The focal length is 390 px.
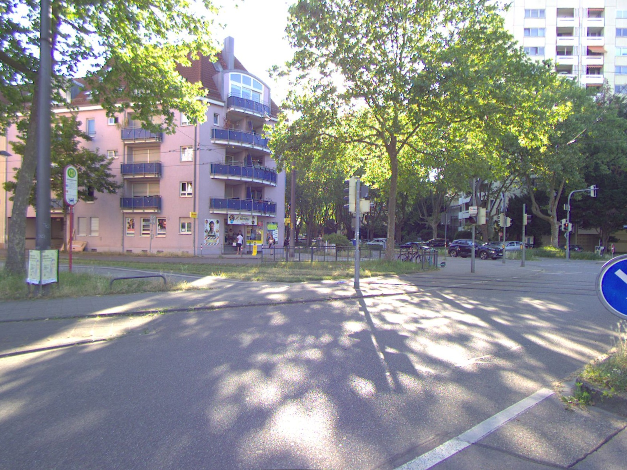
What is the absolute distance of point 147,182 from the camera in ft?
105

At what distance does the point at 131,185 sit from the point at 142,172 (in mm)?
2541

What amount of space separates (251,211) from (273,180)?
4.26 m

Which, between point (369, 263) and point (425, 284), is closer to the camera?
point (425, 284)

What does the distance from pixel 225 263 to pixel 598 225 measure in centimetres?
5265

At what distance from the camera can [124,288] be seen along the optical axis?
10.9 m

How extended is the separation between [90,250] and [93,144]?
9.50 meters

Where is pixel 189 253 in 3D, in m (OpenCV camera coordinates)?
(-9.08, 1.31, 27.73)

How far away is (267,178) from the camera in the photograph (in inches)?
1353

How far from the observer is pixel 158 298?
9342 millimetres

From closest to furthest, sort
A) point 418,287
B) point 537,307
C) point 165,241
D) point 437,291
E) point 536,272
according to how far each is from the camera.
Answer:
point 537,307
point 437,291
point 418,287
point 536,272
point 165,241

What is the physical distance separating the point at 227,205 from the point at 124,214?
8922 mm

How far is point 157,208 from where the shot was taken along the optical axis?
31.0 meters

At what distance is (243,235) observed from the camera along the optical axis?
33.5 meters

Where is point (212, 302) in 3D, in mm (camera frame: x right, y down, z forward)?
(-2324, 1491, 8719)

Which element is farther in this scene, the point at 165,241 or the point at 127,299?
the point at 165,241

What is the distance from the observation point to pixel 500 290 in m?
11.8

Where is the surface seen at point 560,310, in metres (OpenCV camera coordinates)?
(5.43, 1.61, 8.71)

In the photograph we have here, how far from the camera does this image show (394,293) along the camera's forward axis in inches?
436

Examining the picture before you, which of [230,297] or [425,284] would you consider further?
[425,284]

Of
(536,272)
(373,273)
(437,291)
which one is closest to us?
(437,291)

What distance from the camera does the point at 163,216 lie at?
31.1 m

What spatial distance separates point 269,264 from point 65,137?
2019cm
